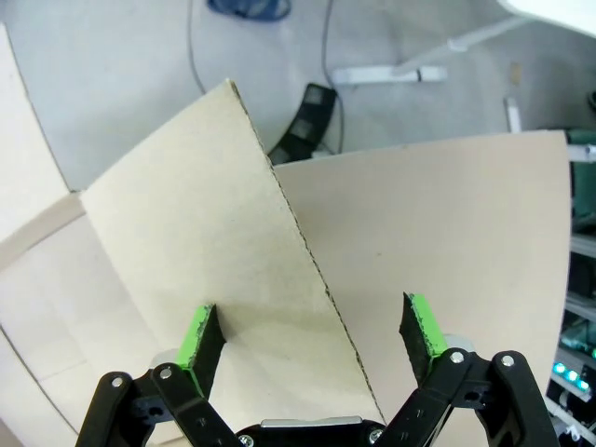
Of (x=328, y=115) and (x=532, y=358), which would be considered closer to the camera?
(x=532, y=358)

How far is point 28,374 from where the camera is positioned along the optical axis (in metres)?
0.295

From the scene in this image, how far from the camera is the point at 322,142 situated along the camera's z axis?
1.097 meters

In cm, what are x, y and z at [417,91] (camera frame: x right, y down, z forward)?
(44.9, -51.1, 109.5)

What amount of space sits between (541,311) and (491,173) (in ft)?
0.576

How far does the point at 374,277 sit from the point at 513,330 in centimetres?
18.6

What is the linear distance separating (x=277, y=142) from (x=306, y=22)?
440 mm

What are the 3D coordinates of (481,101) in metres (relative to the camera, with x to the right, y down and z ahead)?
(0.752, -0.525, 1.139)

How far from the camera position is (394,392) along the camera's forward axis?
0.892 feet

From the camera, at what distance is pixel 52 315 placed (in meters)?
0.287

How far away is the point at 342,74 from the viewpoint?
3.366 ft

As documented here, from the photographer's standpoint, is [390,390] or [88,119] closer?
[390,390]

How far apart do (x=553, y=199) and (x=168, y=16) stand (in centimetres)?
115.0

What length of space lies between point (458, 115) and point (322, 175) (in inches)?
45.66

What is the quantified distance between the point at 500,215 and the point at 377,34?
3.348ft

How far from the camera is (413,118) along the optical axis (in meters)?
1.109

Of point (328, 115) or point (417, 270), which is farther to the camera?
point (328, 115)

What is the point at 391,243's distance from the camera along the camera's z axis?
0.813ft

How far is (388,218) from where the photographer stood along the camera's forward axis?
24.4 cm

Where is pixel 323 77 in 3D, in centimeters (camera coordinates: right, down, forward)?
(10.0, -50.7, 102.3)

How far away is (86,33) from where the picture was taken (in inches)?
34.60
